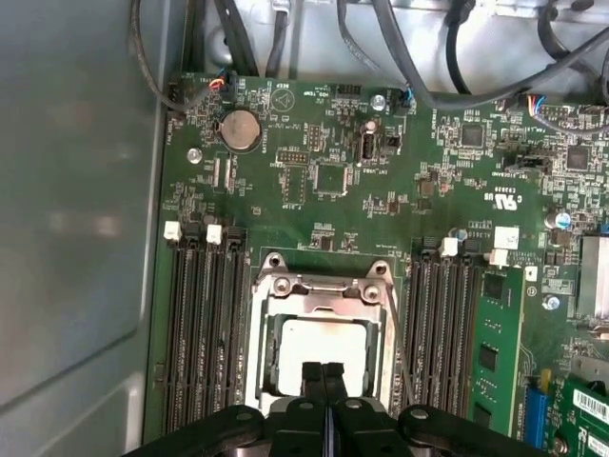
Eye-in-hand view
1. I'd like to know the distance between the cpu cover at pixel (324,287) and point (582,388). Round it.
Somewhere around 12 cm.
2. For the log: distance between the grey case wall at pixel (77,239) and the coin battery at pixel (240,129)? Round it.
About 10 cm, straight-line.
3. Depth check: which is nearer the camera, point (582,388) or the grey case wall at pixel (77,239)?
Closer: the grey case wall at pixel (77,239)
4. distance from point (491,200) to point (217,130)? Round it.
15 cm
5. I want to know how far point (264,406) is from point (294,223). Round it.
My estimate is 9 cm.
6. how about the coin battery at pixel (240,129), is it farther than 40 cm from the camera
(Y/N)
N.
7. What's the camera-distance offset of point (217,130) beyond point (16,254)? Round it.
9 cm, approximately.
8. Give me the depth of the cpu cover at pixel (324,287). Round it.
The cpu cover at pixel (324,287) sits about 19 cm away.
